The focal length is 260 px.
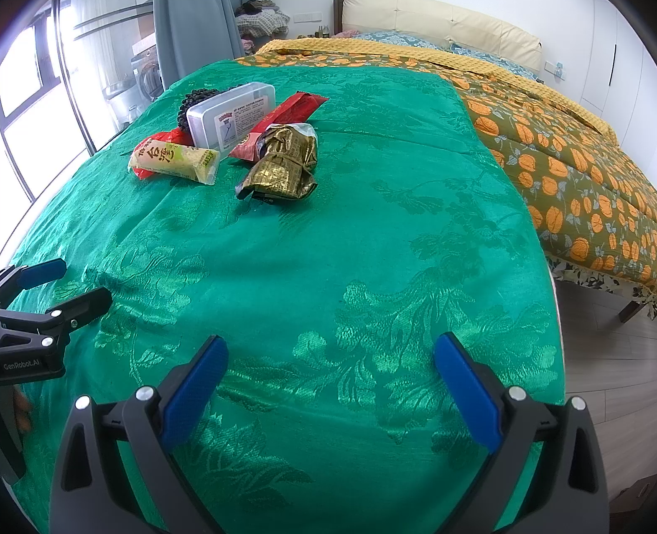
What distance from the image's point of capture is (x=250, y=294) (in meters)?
0.12

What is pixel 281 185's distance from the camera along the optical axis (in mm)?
153

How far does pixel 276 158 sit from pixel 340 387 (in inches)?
5.75

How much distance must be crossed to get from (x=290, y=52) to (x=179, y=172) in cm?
94.0

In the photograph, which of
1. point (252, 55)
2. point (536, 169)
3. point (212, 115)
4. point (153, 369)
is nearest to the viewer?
point (153, 369)

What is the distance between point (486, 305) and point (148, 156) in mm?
274

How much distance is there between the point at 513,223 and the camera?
0.15 metres

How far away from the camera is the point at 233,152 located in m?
0.20

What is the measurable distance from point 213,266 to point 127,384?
8.4cm

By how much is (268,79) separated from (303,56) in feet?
1.64

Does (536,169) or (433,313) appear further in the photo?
(536,169)

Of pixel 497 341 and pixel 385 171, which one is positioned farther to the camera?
pixel 385 171

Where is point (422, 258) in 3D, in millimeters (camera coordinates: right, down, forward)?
(53, -5, 137)

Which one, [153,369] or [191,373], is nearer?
[191,373]

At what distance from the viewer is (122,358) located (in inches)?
3.88

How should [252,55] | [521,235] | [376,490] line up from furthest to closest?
[252,55] > [521,235] > [376,490]

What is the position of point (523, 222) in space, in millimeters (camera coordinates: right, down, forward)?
(146, -34, 151)

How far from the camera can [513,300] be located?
11.3 cm

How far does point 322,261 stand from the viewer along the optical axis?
137 millimetres

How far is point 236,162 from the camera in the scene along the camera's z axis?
211mm

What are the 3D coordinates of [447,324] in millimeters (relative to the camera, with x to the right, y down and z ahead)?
(57, 27, 111)

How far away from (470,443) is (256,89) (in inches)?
11.89

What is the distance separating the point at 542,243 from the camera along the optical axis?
31.9 cm
